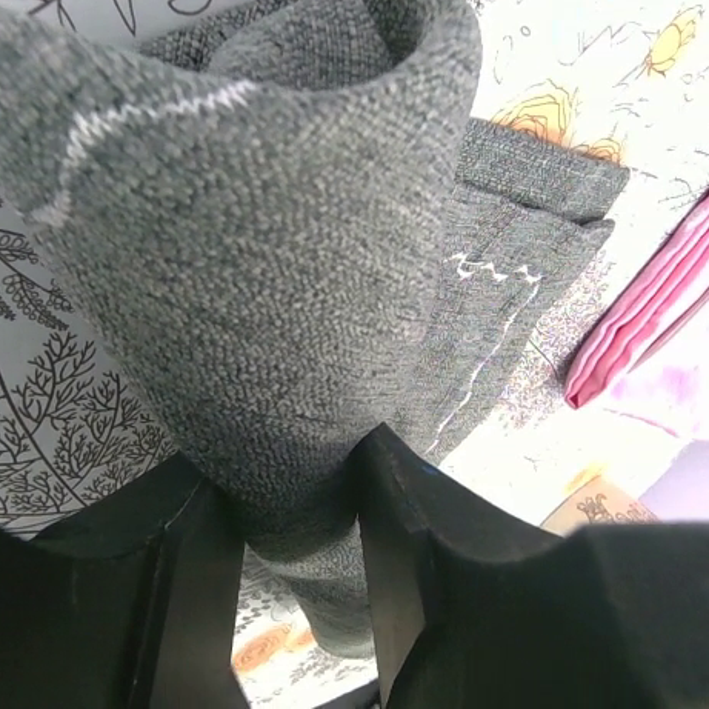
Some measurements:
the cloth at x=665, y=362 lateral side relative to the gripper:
right
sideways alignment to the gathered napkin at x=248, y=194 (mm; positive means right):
-5
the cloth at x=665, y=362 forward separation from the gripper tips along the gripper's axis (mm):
138
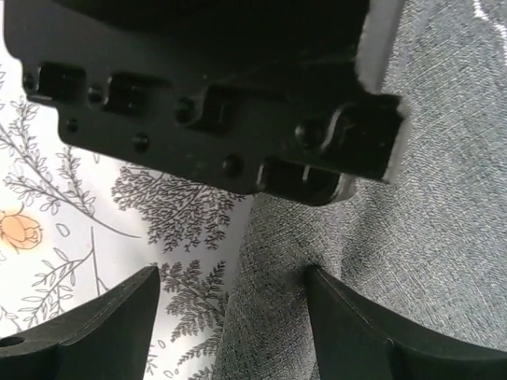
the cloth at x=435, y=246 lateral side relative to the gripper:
right
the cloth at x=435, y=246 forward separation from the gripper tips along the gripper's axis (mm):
19
